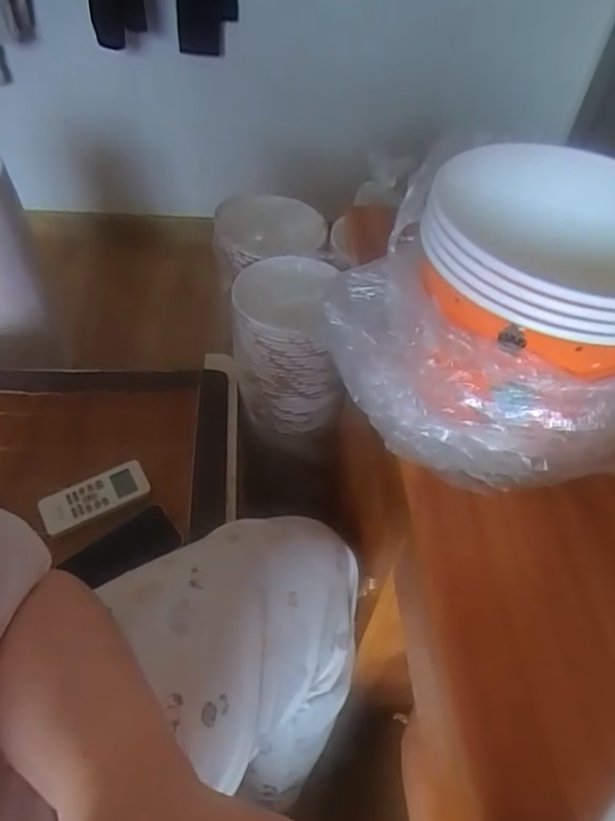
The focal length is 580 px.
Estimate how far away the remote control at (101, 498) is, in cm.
73.4
